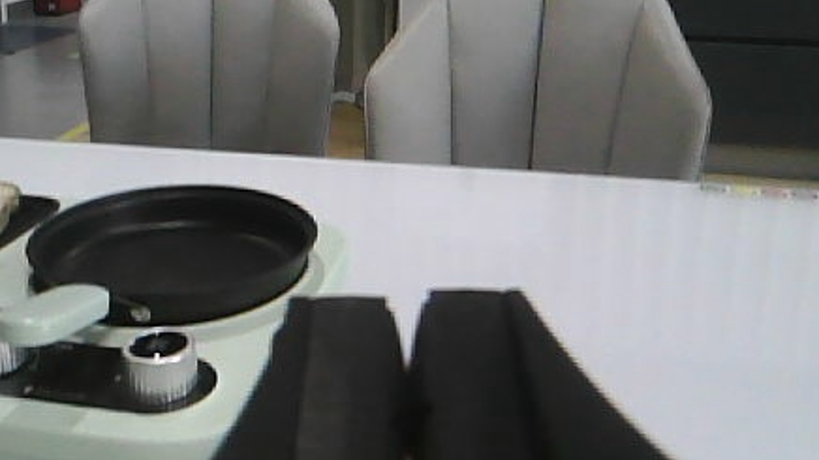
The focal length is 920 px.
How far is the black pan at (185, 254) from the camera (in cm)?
51.0
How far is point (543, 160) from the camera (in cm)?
136.3
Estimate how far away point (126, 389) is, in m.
0.413
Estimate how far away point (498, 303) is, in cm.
11.1
